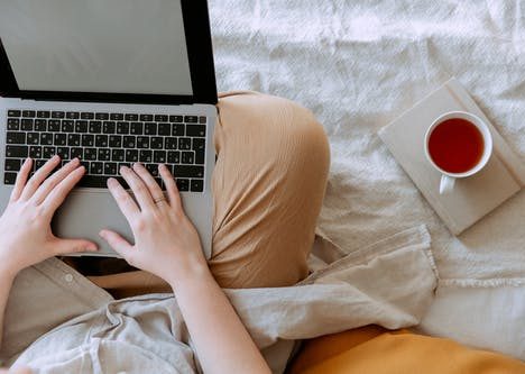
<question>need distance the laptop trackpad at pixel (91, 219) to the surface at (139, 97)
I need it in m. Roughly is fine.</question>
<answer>0.17m</answer>
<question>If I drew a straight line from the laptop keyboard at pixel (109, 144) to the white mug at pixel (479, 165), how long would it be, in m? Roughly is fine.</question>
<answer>0.52m</answer>
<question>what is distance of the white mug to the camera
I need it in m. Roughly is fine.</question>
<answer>1.28m</answer>
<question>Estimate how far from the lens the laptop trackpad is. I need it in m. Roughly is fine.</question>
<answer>1.18m</answer>
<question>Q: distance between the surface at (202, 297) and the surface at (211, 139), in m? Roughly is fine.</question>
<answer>0.20m</answer>
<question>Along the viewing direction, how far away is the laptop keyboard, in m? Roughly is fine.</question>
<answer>1.18m</answer>
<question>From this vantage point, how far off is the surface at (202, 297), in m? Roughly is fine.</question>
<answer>1.15m</answer>
